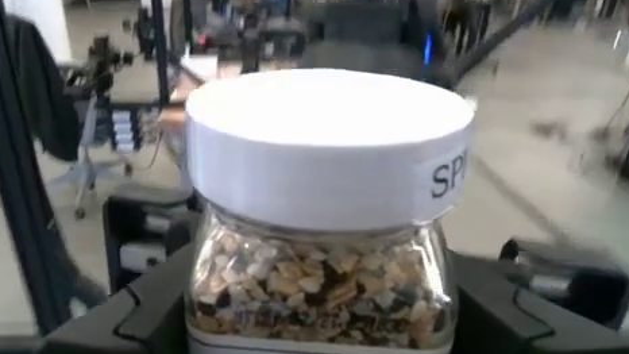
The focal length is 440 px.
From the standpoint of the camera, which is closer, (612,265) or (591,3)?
(612,265)

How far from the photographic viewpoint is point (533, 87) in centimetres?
550.2

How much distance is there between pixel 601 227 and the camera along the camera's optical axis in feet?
9.153

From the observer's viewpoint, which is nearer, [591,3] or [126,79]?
[126,79]

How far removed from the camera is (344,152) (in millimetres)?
57

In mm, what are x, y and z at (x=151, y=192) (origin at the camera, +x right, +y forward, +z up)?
(-64, 165, -6)

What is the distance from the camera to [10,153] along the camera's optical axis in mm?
405

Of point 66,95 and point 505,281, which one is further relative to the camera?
point 66,95

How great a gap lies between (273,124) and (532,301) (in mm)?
50

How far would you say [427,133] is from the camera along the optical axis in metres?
0.062

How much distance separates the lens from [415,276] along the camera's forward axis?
0.067 metres

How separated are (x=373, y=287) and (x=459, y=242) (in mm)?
2632

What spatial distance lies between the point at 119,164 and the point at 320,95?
319.3 cm

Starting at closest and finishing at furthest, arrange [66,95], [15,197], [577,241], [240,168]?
[240,168] → [15,197] → [66,95] → [577,241]

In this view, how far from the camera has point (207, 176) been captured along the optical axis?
0.065 meters

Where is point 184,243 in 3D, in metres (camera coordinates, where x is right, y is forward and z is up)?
(-0.053, 0.174, -0.027)

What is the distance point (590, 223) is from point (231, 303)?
3.224 m

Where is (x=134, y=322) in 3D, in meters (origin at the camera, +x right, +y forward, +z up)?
(-0.026, 0.061, -0.021)

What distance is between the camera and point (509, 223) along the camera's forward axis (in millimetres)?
2789

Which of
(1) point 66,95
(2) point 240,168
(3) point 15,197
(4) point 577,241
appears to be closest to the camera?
(2) point 240,168

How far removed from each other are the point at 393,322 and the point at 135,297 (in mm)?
41

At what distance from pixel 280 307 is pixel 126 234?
0.401 feet

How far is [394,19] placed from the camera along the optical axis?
216 mm
